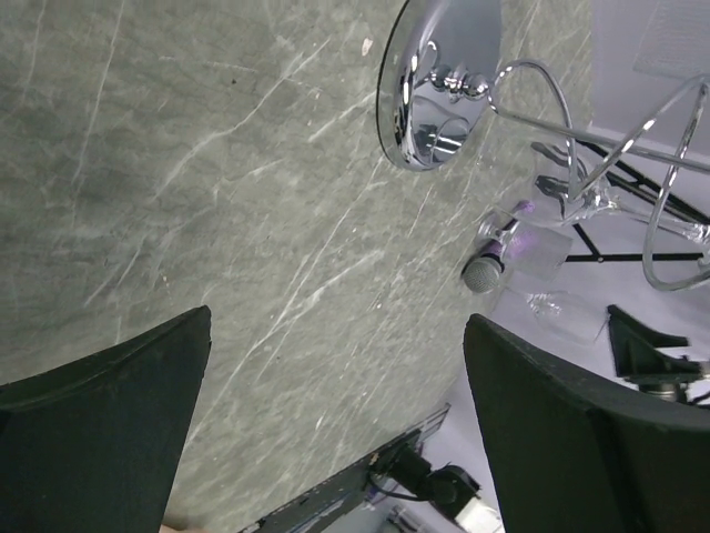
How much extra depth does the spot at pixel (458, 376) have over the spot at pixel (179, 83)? Roughly 31.0 in.
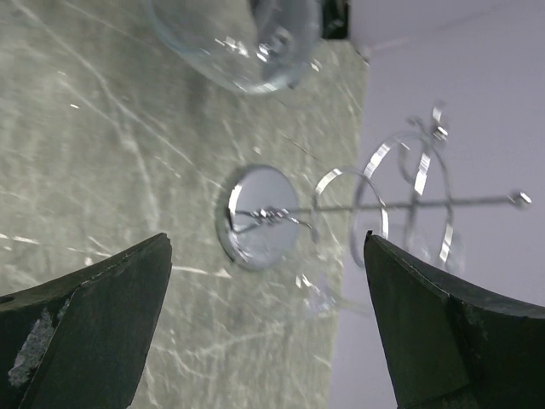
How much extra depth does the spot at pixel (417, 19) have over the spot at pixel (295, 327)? Roughly 5.5 in.
